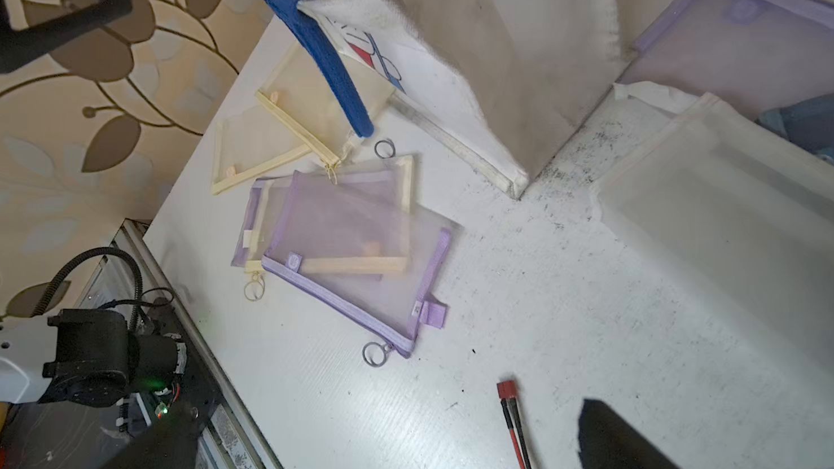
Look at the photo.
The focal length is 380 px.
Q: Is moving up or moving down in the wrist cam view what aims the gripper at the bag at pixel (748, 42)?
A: up
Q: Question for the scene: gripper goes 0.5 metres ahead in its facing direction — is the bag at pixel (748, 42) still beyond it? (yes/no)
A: no
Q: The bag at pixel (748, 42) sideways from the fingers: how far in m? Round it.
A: right 0.28 metres
